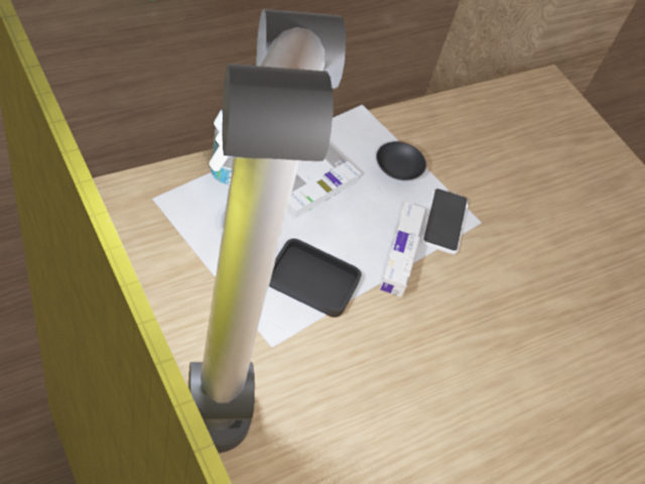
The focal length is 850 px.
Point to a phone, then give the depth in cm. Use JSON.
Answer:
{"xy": [444, 221], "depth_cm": 166.8}

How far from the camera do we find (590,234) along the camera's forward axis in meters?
1.730

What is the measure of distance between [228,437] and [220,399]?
0.107 metres

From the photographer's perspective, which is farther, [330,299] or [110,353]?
[330,299]

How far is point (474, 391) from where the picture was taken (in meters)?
1.457

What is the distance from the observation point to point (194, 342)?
1.417 m

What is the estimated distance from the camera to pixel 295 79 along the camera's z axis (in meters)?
0.763

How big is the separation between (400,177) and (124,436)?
80.7 centimetres

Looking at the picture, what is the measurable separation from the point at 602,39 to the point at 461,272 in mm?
1301

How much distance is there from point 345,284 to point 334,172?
25.0cm

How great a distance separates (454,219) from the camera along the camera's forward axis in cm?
167.6

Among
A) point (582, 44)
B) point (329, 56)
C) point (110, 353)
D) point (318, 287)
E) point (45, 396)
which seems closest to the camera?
point (329, 56)

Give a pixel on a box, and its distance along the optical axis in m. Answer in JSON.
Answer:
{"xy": [402, 250], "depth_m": 1.562}

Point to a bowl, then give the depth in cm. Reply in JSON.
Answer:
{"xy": [400, 160], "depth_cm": 175.3}

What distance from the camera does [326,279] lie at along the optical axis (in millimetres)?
1538

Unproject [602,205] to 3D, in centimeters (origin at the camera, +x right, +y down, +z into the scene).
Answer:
(58.8, -7.7, 178.8)

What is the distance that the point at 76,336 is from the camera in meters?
1.328

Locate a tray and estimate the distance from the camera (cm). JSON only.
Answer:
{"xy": [314, 277], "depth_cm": 153.6}

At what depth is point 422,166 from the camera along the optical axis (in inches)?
68.23

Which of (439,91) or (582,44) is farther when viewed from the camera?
(439,91)

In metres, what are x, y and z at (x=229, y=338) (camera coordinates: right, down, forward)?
(-0.117, 0.121, 1.067)
